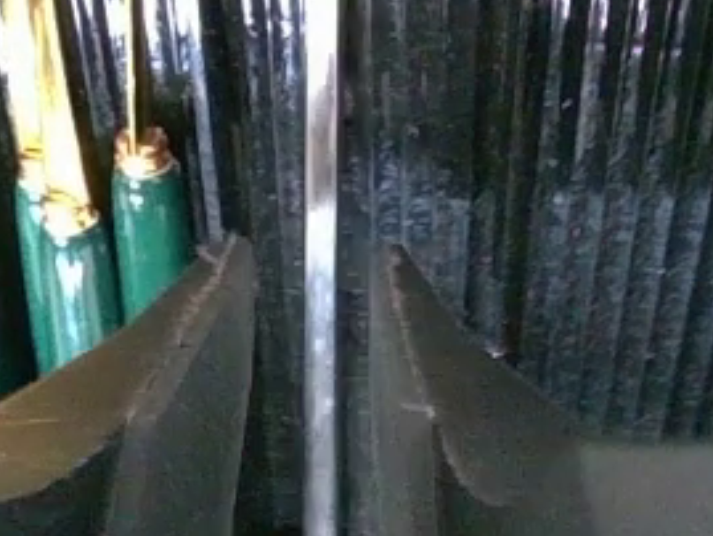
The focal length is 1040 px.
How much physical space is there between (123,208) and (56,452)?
3.13 inches

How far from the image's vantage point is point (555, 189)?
15.5 centimetres

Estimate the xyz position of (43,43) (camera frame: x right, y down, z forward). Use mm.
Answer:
(-45, -32, 145)

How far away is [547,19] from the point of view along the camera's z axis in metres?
0.138

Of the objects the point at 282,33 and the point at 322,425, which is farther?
the point at 322,425

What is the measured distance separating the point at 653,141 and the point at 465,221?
3.1 cm

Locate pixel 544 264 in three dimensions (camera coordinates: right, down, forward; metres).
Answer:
(0.029, -0.001, 0.164)

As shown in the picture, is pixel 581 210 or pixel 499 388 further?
pixel 581 210

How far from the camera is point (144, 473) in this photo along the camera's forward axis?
10.0cm

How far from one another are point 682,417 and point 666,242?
3.7cm

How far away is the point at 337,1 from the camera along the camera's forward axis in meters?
0.142

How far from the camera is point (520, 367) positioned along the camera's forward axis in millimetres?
97

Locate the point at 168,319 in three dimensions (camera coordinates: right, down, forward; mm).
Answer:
(-22, 6, 122)

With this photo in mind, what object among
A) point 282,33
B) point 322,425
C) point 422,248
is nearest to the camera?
point 282,33

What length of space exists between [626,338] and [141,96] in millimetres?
86

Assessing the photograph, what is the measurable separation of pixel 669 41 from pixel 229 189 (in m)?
0.069

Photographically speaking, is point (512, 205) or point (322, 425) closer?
point (512, 205)

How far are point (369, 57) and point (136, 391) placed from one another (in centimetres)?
6.4

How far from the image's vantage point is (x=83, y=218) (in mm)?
158

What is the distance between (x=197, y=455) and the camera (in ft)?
0.402

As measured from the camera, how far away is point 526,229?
16.1cm

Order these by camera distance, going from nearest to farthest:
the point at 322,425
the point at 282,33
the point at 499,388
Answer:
the point at 499,388 < the point at 282,33 < the point at 322,425

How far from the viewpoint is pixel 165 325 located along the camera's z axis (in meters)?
0.121
